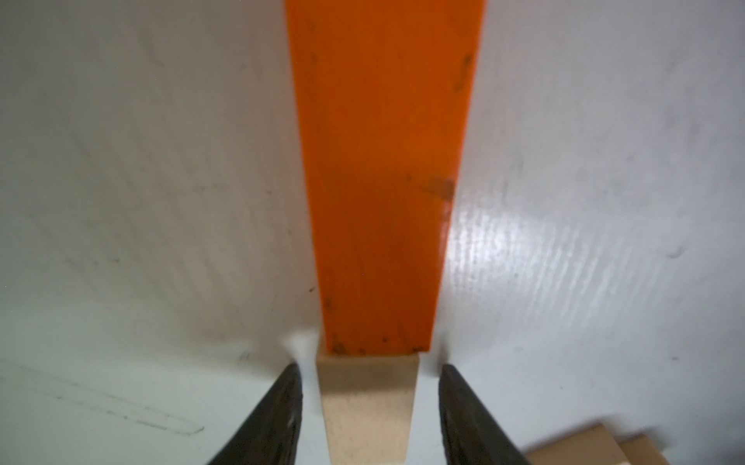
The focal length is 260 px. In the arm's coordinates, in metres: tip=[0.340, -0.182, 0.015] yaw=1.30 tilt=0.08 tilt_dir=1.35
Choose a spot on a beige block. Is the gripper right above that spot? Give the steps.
Beige block: at (368, 386)
Where the gripper would land: (370, 377)
Error right in the picture ~ -0.002 m
Error up in the picture ~ 0.015 m, ignoring height (the point only appears below the landing spot because of the viewpoint)
Picture right, in the arm's axes = (cos(yaw), sin(yaw)) = (cos(1.30), sin(1.30)) = (0.267, 0.964)
Picture up, in the arm's axes = (-sin(yaw), cos(yaw)) = (-0.964, 0.267)
Move = error right * picture right + error up * picture up = -0.002 * (0.267, 0.964) + 0.015 * (-0.964, 0.267) = (-0.015, 0.002) m
Target = tip + move = (0.340, -0.182) + (-0.015, 0.002) = (0.325, -0.180) m
Distance to move = sqrt((-0.015)**2 + 0.002**2) = 0.015 m
Lined up (within 0.02 m)? 0.015 < 0.02, so yes
